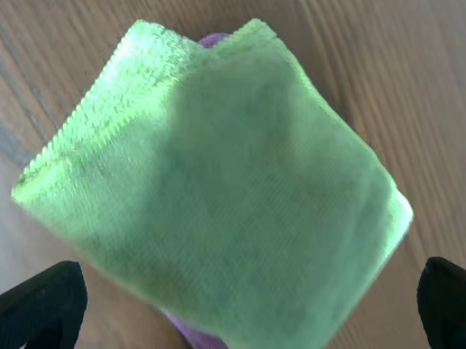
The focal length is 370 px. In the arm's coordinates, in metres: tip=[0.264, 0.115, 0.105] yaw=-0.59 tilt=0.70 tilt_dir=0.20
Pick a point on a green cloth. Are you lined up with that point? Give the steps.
Green cloth: pixel (206, 181)
Going straight down, the gripper lands at: (179, 241)
Error right in the picture ≈ 0.012 m
Error up in the picture ≈ 0.022 m
Picture right, in the arm's axes = (cos(yaw), sin(yaw)) = (cos(-0.59), sin(-0.59)) = (0.831, -0.556)
Picture up, in the arm's axes = (-sin(yaw), cos(yaw)) = (0.556, 0.831)
Move = error right · picture right + error up · picture up = 0.012 · (0.831, -0.556) + 0.022 · (0.556, 0.831) = (0.022, 0.012) m
Target = tip + move = (0.264, 0.115) + (0.022, 0.012) = (0.286, 0.127) m
Distance to move = √(0.022² + 0.012²) = 0.025 m
Lined up (within 0.02 m)? 0.025 ≥ 0.02, so no
